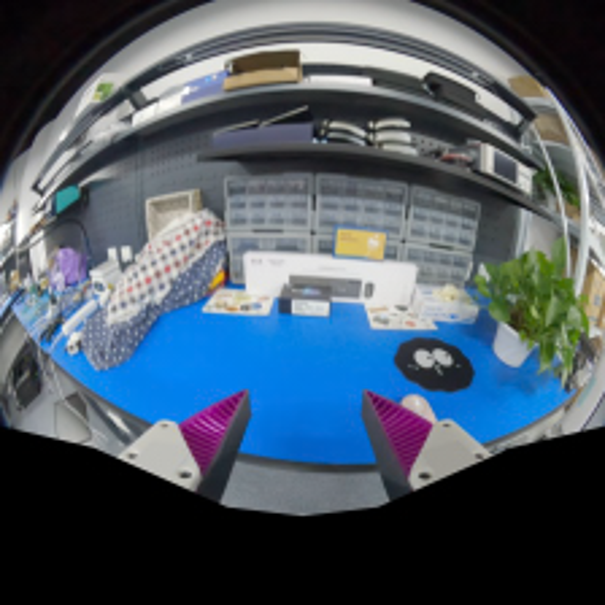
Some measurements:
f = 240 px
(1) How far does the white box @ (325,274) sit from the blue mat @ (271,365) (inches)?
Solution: 13.3 in
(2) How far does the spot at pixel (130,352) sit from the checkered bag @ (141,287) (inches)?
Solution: 8.5 in
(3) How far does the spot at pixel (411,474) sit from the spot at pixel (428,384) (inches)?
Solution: 17.6 in
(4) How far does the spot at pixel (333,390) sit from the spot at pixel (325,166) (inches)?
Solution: 29.1 in
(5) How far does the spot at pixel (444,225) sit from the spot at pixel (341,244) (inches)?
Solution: 14.4 in
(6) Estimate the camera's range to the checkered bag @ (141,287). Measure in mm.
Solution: 592 mm
